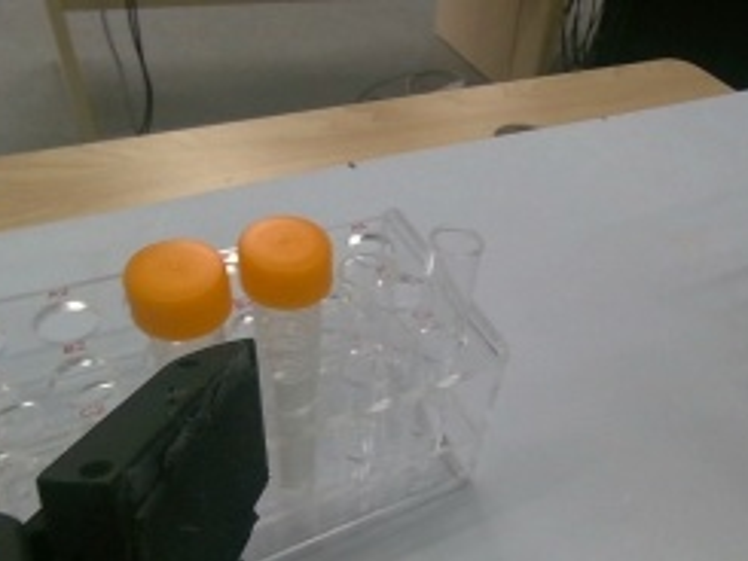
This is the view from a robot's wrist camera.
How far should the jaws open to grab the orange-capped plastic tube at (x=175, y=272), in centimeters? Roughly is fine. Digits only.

2

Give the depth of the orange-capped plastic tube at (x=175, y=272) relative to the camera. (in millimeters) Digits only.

136

